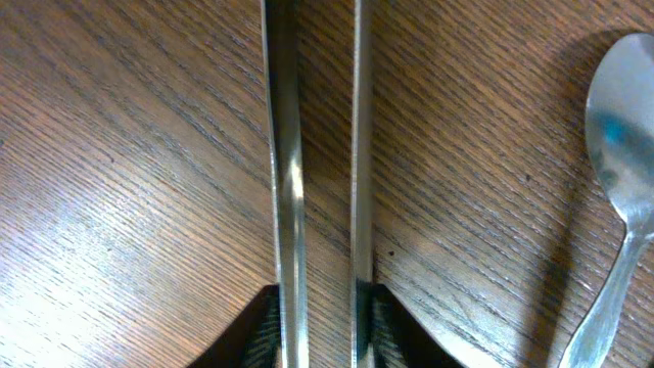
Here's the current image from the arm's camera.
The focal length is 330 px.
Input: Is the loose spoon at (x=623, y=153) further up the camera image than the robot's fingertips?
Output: Yes.
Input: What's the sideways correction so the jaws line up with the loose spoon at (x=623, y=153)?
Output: Right by 2.8 in.
